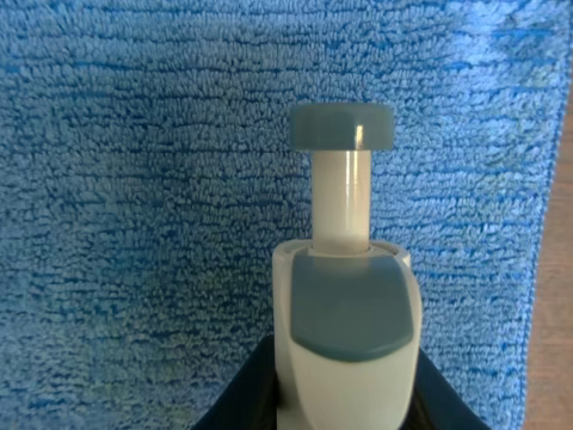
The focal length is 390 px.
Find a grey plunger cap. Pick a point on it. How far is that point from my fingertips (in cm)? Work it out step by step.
Where the fingertips would meet: pixel (327, 360), depth ≈ 9.6 cm
Grey plunger cap: pixel (332, 126), depth ≈ 6.9 cm
Ahead = object depth - fingertip depth = 6.9 - 9.6 = -2.7 cm
Right of the fingertips ≈ 0.1 cm
Down from the fingertips ≈ -5.2 cm
Distance = sqrt(ahead^2 + right^2 + down^2) = sqrt((-2.7)^2 + 0.1^2 + (-5.2)^2) = 5.9 cm
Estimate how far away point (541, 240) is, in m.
0.118
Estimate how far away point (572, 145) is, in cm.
11.7
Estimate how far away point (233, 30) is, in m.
0.103
